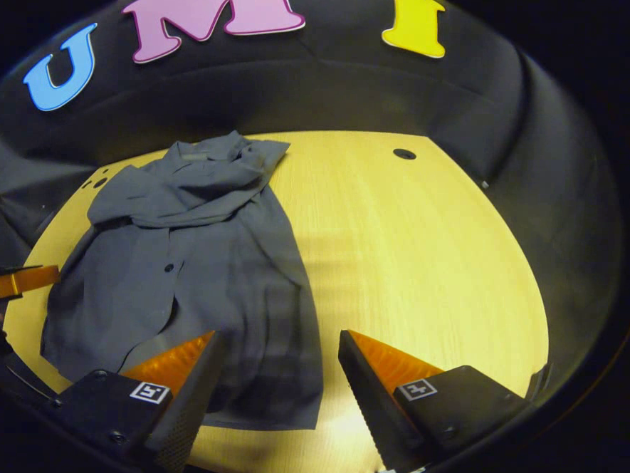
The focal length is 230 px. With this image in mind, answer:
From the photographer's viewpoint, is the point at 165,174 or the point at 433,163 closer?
the point at 165,174

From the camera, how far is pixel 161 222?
0.976 feet

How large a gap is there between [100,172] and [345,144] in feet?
2.707

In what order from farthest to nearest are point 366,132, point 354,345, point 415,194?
point 366,132, point 415,194, point 354,345

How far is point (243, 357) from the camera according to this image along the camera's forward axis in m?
0.187

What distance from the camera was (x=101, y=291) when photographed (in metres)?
0.214

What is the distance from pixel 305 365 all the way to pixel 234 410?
0.291ft

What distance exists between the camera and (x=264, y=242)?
282mm

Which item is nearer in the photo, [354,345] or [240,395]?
[354,345]

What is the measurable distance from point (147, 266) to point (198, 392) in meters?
0.256

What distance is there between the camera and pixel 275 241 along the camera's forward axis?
0.934 feet

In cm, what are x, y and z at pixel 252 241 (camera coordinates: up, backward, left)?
(-0.8, -28.7, 8.0)

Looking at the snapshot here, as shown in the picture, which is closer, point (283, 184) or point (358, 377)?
point (358, 377)

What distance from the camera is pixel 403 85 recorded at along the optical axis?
412mm

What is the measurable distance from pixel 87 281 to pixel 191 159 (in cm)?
39.8

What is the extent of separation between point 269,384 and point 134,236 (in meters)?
0.324

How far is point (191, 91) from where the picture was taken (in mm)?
373

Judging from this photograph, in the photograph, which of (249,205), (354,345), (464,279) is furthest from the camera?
(249,205)

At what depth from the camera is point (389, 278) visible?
26.5 centimetres

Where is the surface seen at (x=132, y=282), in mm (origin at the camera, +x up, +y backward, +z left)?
(-72, -232, 246)

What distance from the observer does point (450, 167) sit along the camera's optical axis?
0.463 meters

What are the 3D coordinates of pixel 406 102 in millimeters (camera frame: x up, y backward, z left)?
(388, -463, -255)

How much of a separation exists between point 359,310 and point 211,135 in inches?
23.92
